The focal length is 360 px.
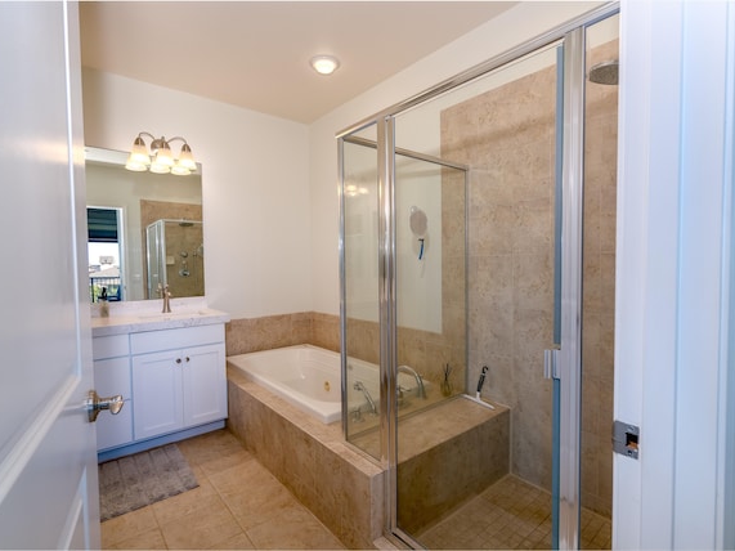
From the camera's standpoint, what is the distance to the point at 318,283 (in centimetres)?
342

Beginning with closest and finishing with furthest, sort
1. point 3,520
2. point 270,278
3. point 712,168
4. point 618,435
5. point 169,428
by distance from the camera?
point 3,520 < point 712,168 < point 618,435 < point 169,428 < point 270,278

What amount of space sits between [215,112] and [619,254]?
3135 millimetres

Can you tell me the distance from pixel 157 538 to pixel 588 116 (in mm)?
2426

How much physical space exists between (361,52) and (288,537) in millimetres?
2690

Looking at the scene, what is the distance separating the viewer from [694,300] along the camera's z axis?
1.63 feet

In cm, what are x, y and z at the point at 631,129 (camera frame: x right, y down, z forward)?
(42, -23, 56)

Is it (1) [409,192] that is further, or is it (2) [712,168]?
(1) [409,192]

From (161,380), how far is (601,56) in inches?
111

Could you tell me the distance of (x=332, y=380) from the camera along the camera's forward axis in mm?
2881

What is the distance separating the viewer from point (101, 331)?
2135 mm

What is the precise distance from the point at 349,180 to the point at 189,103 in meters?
1.72

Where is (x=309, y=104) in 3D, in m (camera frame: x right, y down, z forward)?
(-0.48, -1.41, 3.01)

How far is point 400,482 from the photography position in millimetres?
1632

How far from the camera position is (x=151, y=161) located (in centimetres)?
265

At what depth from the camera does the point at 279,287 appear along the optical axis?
132 inches

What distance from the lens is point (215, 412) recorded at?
2.62 metres

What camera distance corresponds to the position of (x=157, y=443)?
2490mm

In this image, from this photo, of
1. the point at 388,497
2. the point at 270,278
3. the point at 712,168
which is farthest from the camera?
the point at 270,278

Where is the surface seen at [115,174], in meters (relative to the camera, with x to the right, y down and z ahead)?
(-1.76, -0.71, 2.57)

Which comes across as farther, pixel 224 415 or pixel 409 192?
pixel 224 415

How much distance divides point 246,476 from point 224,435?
0.61 m

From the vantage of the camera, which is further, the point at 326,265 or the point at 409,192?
the point at 326,265
